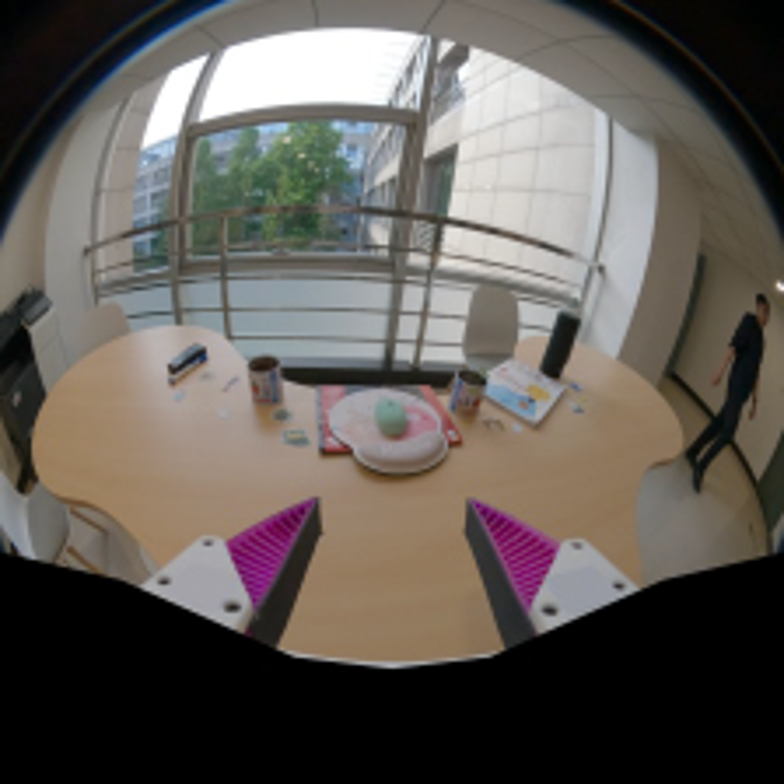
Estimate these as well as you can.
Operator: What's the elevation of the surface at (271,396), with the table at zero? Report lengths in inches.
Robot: 0.9 in
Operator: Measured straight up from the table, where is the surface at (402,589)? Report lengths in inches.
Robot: 0.0 in
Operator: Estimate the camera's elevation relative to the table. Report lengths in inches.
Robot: 15.9 in
